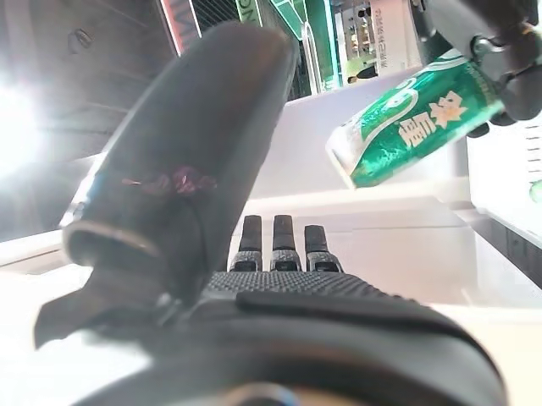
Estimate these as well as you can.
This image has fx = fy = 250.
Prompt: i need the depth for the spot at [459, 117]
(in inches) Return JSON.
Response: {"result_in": 7.7}

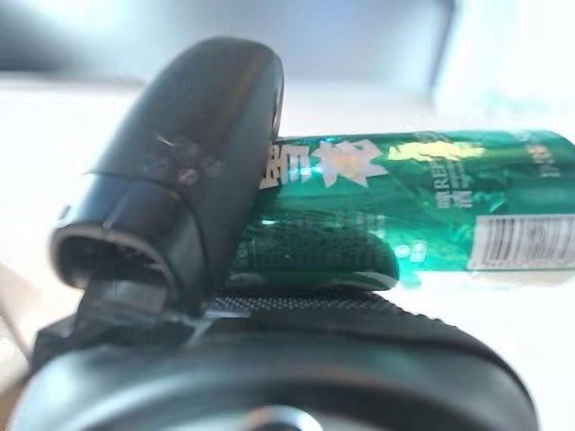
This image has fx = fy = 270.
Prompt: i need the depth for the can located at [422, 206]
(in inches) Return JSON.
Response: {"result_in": 2.7}

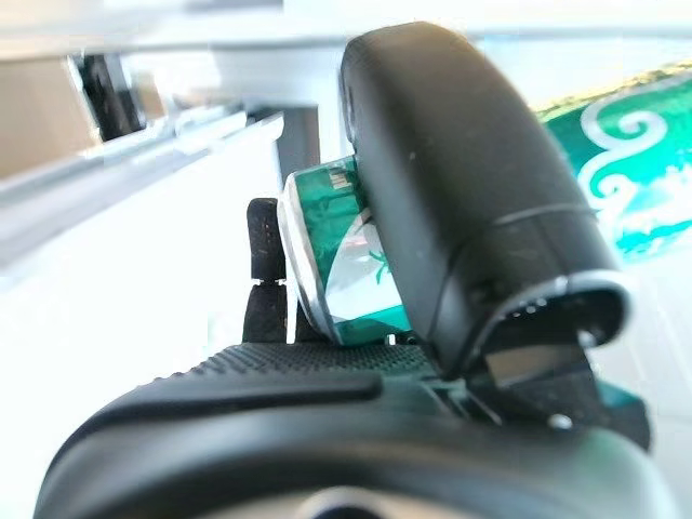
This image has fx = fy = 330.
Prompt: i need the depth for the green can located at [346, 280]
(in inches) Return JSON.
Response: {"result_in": 3.3}

